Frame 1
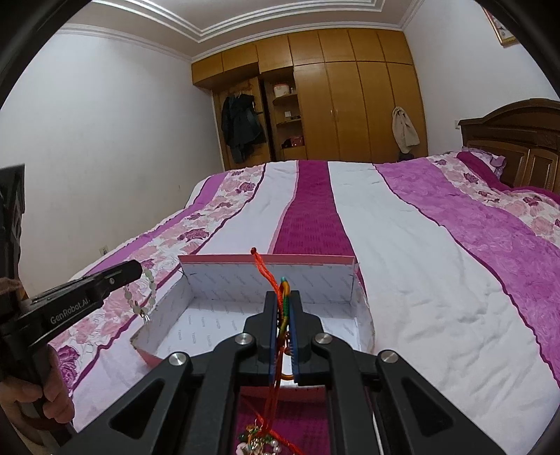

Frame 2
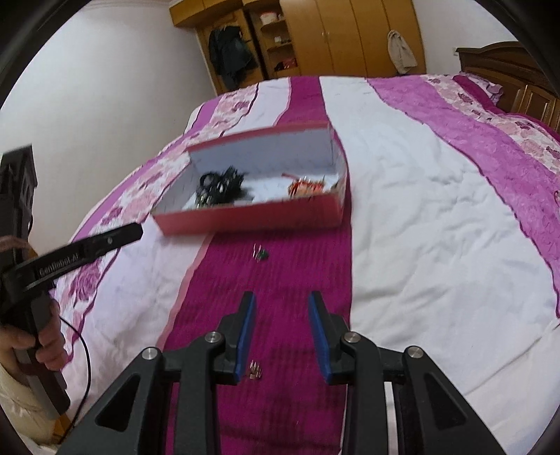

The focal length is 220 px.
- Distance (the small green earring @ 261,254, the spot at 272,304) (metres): 0.06
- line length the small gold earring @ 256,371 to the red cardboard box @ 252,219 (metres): 0.17
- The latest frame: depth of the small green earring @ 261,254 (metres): 0.23
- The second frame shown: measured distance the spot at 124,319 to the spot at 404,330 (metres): 0.31
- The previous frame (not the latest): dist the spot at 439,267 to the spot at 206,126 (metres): 3.27
